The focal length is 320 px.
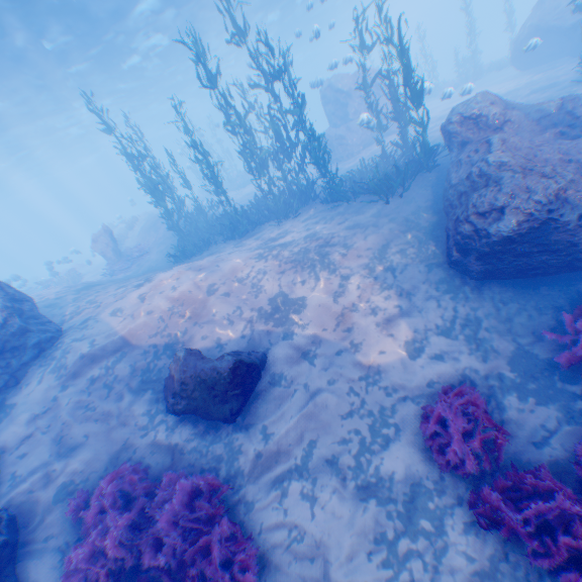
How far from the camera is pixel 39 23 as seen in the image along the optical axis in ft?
58.9

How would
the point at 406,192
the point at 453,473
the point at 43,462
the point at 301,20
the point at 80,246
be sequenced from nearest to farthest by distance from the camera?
the point at 453,473, the point at 43,462, the point at 406,192, the point at 301,20, the point at 80,246

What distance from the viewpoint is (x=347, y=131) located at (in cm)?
2148

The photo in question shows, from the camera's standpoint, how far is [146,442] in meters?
6.99

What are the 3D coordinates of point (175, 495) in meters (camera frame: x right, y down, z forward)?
(-1.93, 3.44, 5.40)

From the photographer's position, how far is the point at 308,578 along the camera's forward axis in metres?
4.46

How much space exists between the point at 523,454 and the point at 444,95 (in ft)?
54.9

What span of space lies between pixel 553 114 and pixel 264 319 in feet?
31.5

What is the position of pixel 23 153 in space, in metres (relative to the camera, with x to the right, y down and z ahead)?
(-30.24, -15.57, 38.48)

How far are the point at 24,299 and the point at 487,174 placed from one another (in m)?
13.7

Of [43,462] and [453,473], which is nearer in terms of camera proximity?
[453,473]

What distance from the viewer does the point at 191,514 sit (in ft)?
17.5

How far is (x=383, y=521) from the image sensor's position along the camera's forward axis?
4695mm

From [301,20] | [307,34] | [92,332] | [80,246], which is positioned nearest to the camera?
[92,332]

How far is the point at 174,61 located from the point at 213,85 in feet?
87.3

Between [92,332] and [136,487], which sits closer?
[136,487]

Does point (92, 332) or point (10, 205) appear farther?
point (10, 205)

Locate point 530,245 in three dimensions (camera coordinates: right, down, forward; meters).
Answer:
(4.90, -0.93, 6.43)

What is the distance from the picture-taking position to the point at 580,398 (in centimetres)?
514

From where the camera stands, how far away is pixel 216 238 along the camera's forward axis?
654 inches

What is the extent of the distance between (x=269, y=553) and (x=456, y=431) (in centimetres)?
351

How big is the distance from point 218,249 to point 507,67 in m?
28.9

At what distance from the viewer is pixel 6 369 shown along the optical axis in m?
8.88
